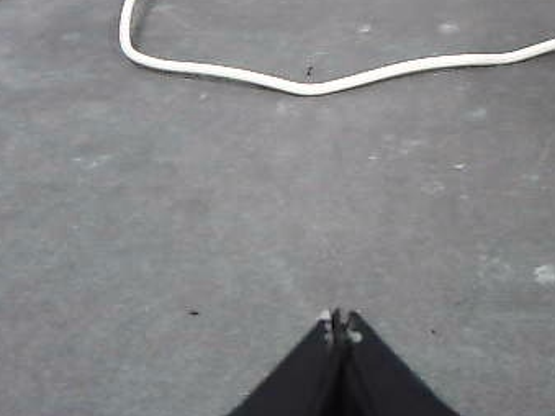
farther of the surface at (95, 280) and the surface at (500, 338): The surface at (95, 280)
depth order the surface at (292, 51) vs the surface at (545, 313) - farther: The surface at (292, 51)
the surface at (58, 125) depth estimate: 19 in
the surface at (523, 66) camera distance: 19 in
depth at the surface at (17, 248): 15 in
